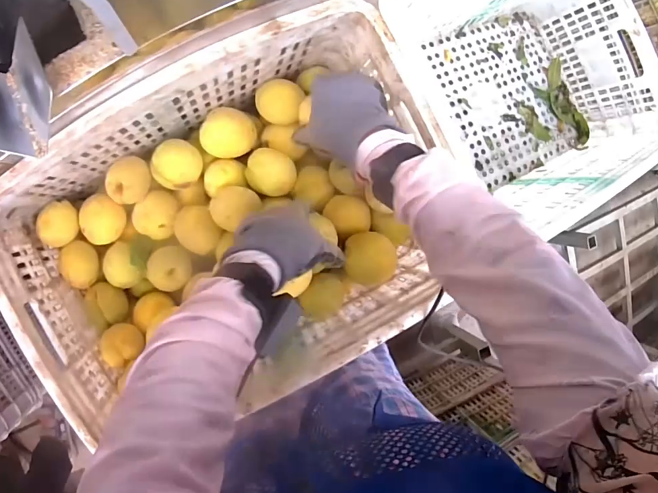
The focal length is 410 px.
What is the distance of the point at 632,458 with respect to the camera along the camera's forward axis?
151 millimetres

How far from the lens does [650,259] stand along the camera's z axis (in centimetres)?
156.2

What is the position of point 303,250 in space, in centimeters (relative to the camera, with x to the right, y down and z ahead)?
(-2.6, 0.4, 43.2)

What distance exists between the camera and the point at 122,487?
20.0 centimetres

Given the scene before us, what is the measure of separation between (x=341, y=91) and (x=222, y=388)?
0.337 metres

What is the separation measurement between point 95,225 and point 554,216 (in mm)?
623

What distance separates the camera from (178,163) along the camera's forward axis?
1.737 ft

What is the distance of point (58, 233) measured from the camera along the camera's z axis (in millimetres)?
468

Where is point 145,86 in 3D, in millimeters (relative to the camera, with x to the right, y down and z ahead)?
(-181, -167, 369)

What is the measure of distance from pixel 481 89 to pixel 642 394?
0.682 m

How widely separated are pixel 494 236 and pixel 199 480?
0.928ft

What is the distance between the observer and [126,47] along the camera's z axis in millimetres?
288

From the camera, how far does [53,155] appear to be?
0.362 meters

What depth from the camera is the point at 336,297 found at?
0.543 meters

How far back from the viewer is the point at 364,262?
0.536m

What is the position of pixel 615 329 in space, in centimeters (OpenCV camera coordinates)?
(19.1, 4.9, 22.1)

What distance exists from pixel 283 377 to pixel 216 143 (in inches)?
12.66

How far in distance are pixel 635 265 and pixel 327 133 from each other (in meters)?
1.835
